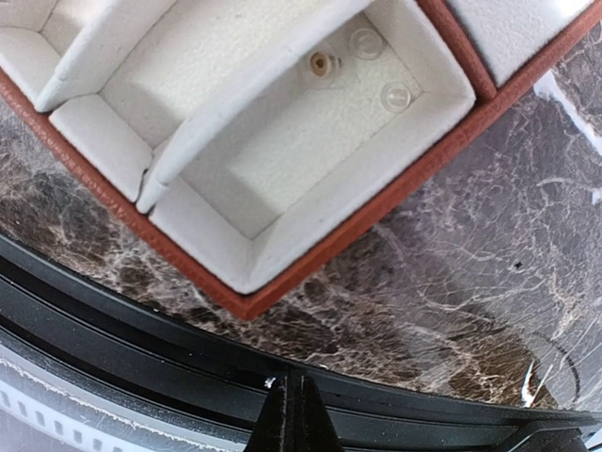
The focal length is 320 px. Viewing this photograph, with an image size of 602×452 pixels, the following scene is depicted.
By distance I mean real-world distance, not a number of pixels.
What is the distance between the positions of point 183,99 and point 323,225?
3.8 cm

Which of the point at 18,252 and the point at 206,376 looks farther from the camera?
the point at 206,376

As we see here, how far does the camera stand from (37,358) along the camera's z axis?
0.092 m

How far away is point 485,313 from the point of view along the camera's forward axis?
95 mm

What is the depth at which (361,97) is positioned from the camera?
0.201 ft

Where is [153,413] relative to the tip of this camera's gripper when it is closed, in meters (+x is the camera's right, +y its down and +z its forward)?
(-0.056, 0.023, 0.013)

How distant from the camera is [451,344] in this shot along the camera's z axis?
0.100 metres

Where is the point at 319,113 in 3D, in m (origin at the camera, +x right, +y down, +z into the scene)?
(0.005, -0.023, 0.062)

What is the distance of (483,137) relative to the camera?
0.228ft

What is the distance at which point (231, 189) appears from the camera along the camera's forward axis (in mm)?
68

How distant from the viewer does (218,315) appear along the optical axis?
0.086 meters

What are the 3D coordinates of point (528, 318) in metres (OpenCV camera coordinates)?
(0.093, 0.036, 0.100)

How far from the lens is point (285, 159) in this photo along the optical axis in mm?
66

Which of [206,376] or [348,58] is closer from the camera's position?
[348,58]

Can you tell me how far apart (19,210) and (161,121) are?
5.4 cm

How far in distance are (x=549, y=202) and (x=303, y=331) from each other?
8.7 centimetres

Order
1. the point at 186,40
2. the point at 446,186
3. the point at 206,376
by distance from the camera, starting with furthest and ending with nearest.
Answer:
the point at 206,376, the point at 446,186, the point at 186,40

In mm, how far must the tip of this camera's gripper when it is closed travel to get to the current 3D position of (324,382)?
14

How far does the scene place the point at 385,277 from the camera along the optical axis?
85 millimetres

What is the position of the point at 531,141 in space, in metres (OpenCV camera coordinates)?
(0.067, -0.024, 0.070)

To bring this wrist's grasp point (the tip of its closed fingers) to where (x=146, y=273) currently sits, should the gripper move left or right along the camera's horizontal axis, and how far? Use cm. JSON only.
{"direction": "left", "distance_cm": 3.9}

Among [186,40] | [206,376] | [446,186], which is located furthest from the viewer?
[206,376]

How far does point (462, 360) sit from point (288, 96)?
0.111 metres

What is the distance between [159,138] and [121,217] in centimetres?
2.2

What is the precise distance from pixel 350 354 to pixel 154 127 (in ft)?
0.280

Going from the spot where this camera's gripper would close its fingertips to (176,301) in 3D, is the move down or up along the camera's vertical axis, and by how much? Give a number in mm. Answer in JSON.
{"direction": "up", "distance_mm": 31}
